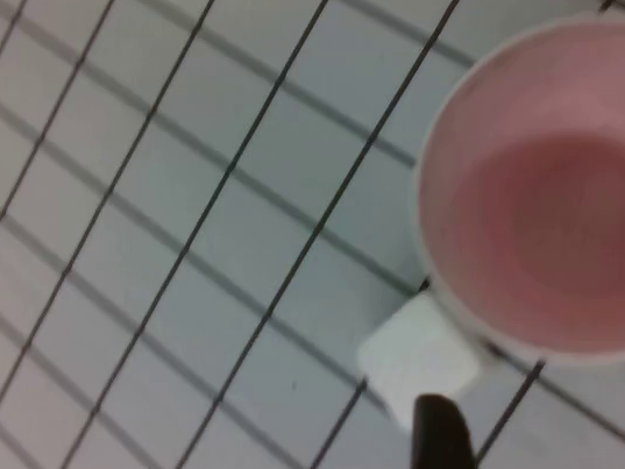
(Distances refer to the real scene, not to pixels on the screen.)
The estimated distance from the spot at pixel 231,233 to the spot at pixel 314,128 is 51 mm.
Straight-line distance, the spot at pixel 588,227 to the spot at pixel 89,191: 193 mm.
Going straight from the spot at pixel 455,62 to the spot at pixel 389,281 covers 78 mm.
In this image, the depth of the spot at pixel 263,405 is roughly 259 mm.
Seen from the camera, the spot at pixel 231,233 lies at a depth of 269 mm.
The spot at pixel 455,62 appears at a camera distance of 242 mm.
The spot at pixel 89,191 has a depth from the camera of 293 mm.
